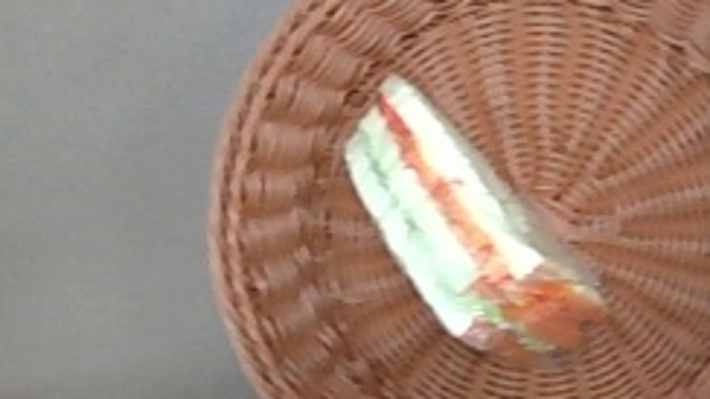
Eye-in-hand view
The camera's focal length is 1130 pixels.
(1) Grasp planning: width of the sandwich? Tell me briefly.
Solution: About 5.5 cm.
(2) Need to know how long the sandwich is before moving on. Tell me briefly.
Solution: Roughly 14.1 cm.
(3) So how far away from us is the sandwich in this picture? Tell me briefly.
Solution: The depth is 46.3 cm.
